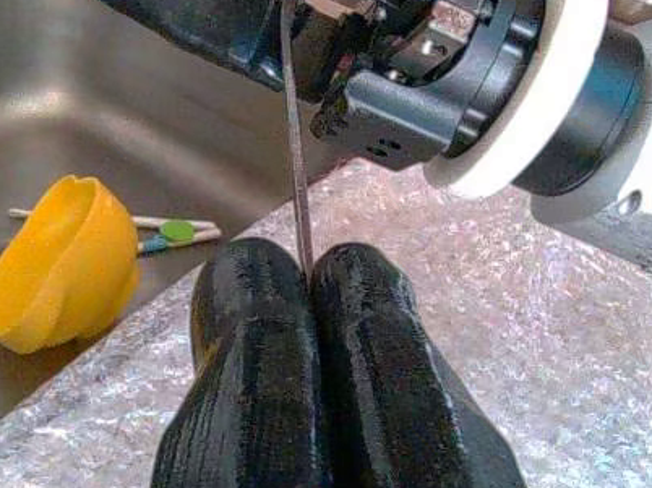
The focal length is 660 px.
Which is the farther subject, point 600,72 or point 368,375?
point 600,72

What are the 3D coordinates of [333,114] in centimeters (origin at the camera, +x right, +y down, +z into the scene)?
(0.1, -3.2, 16.4)

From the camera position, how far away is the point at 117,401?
7.01 inches

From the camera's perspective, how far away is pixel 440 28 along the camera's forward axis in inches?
5.43

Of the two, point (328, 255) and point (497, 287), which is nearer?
point (328, 255)

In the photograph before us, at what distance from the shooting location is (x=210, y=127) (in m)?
0.519

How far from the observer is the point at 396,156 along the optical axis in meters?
0.170

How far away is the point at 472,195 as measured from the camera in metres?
0.171

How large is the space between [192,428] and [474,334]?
0.629ft

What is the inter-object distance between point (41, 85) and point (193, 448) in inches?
20.99

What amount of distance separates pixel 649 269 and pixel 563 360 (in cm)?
6.7

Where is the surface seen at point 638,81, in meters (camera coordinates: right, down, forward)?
(0.077, -0.040, 0.171)

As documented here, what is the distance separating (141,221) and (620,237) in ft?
1.205

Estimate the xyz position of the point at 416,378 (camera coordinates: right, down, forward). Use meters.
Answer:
(0.009, 0.014, 0.067)

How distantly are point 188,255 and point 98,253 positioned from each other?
0.369 ft

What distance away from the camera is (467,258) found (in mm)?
276

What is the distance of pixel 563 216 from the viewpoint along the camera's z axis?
184 mm

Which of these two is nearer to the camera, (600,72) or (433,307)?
(600,72)

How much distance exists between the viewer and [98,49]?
0.518m

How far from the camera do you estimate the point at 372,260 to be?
9.4cm

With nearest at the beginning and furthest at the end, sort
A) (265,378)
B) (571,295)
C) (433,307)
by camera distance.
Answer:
(265,378) < (433,307) < (571,295)

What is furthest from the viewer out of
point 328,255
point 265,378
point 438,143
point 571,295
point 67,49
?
point 67,49

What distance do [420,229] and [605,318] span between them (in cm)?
8.3
